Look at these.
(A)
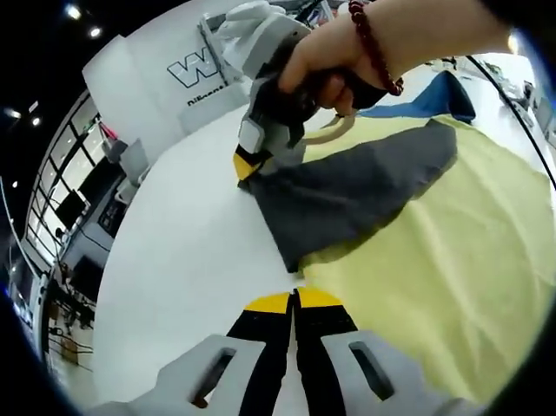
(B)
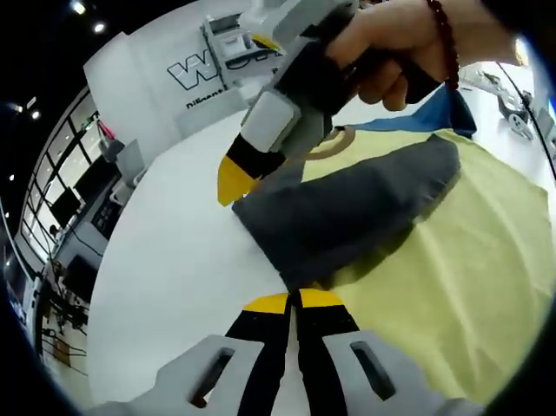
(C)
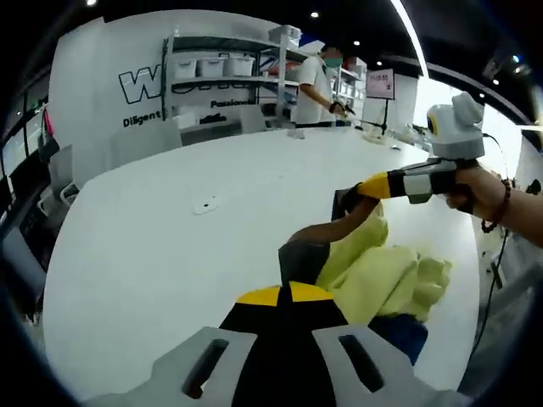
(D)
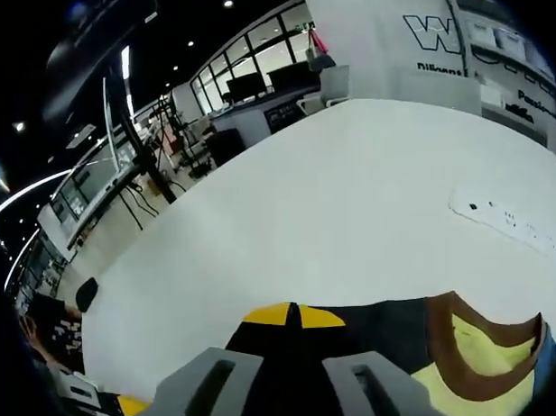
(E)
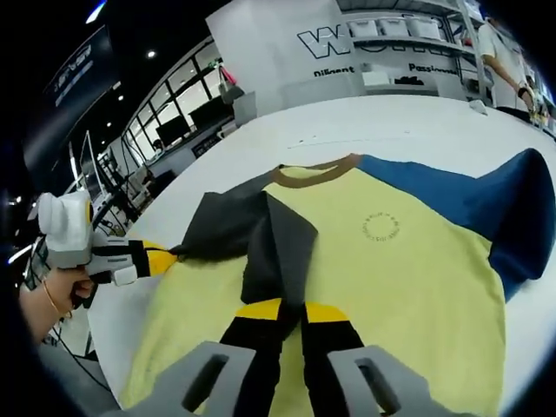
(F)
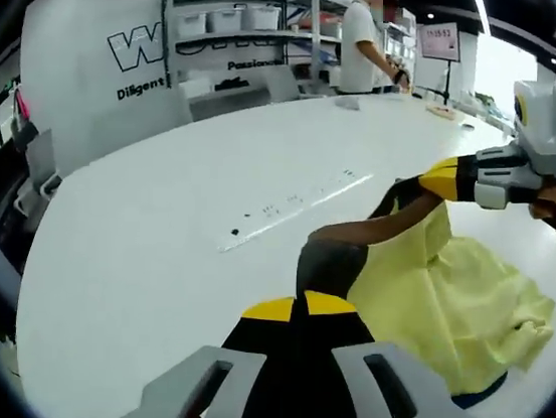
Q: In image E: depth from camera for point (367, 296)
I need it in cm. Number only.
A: 11.3
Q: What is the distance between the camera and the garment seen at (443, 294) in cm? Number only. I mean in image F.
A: 15.9
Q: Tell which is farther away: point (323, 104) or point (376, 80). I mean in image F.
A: point (376, 80)
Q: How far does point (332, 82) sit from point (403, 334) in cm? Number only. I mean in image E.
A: 113.1
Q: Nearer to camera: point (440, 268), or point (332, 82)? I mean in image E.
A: point (440, 268)
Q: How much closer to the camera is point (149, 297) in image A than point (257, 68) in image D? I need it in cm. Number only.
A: 318.0
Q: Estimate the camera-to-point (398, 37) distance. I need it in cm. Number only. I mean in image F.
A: 259.4
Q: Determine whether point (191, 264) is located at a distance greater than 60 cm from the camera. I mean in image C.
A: no
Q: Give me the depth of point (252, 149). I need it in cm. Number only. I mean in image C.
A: 73.2
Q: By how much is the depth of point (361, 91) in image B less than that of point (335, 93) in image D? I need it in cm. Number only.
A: 150.6
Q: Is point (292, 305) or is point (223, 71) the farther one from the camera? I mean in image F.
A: point (223, 71)
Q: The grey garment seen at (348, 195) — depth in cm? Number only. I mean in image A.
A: 16.1
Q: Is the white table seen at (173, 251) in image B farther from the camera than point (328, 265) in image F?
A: yes
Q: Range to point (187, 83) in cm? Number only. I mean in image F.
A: 142.1
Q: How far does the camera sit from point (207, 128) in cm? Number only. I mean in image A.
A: 73.9
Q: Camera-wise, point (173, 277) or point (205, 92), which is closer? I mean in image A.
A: point (173, 277)
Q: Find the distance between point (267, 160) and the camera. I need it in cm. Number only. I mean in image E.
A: 35.9
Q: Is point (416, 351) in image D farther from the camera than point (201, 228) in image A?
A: no
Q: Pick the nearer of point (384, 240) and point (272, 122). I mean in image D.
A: point (384, 240)
